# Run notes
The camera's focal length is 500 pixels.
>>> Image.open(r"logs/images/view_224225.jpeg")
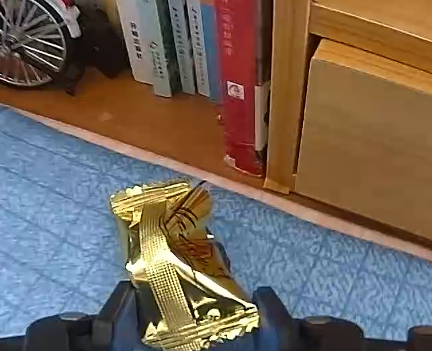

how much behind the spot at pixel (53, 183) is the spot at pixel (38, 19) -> ~5.3cm.
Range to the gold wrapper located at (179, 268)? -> ~13.4cm.
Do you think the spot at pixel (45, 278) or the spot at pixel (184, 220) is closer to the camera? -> The spot at pixel (184, 220).
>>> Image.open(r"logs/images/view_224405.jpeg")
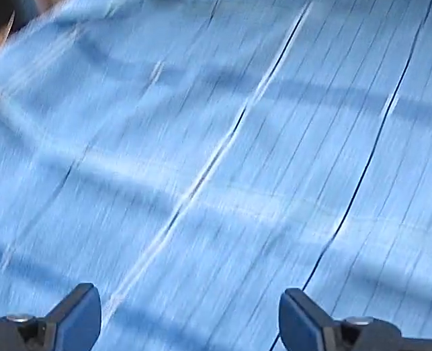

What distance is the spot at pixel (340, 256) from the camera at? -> ~28.6cm.
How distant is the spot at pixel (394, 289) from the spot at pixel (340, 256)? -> ~3.9cm.
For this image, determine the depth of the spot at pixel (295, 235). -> ~30.8cm.
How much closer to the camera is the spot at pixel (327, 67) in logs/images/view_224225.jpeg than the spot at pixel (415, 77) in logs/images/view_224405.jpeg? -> 19.3cm.
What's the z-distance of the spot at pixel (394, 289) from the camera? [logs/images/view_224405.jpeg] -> ~26.4cm.
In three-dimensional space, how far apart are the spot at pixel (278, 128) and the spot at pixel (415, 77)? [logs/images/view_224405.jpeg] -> ~11.7cm.
